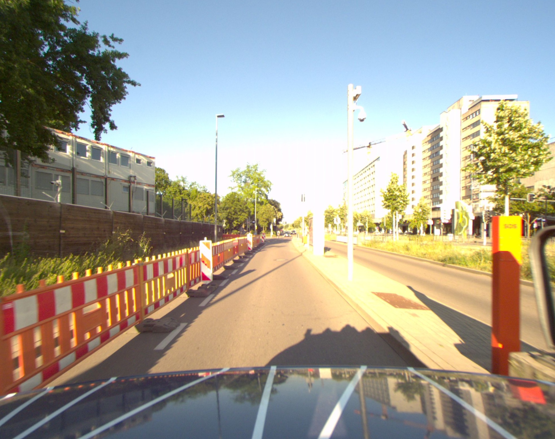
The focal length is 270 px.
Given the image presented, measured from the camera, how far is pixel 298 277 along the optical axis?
29.5 ft

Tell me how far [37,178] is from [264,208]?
57329 millimetres

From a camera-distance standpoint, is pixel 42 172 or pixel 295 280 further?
pixel 42 172

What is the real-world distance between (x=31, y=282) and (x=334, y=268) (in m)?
8.78

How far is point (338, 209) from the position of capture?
133ft

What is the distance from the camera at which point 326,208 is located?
50.1 m

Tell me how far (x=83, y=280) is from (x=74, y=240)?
1.92 m

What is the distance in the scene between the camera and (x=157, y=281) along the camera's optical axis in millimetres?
4776

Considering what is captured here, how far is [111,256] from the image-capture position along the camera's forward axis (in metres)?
9.55

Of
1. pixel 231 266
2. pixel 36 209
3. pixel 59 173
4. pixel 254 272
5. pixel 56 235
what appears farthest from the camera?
pixel 59 173

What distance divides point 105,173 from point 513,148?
26.1 metres

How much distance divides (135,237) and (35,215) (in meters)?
4.97

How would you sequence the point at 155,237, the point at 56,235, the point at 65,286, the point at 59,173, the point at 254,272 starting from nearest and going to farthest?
1. the point at 65,286
2. the point at 56,235
3. the point at 254,272
4. the point at 155,237
5. the point at 59,173

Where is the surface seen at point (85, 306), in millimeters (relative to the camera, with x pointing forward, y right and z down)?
(3024, -2241, 1013)

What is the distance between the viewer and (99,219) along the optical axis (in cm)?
935

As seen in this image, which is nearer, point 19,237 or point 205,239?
point 19,237

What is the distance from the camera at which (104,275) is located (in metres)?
7.52

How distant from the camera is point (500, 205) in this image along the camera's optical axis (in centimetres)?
4824

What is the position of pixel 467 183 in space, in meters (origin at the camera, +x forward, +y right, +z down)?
(75.50, 52.88, -9.65)

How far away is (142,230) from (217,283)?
643cm

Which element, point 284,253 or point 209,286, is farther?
point 284,253

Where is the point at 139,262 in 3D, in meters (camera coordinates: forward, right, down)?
(10.07, -5.31, 1.65)

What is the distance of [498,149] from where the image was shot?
32.4 ft
